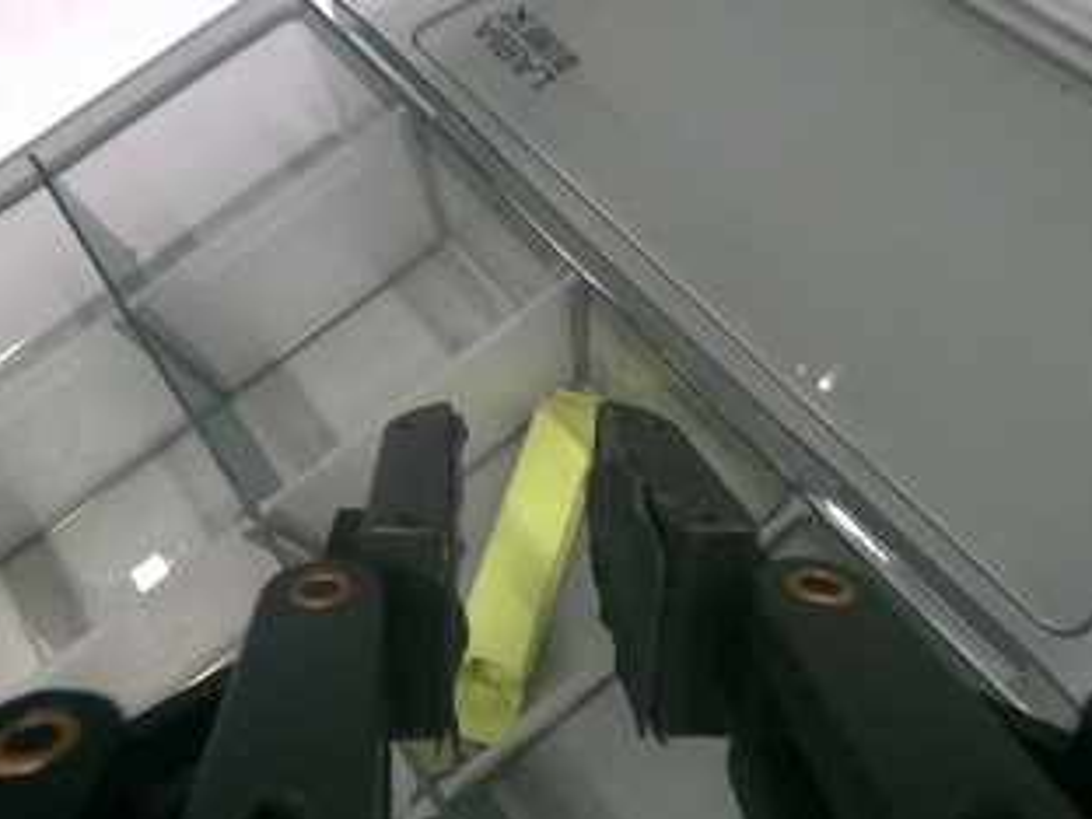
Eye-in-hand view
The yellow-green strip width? approximately 1.4cm
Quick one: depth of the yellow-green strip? approximately 13.3cm
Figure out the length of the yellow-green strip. approximately 6.5cm
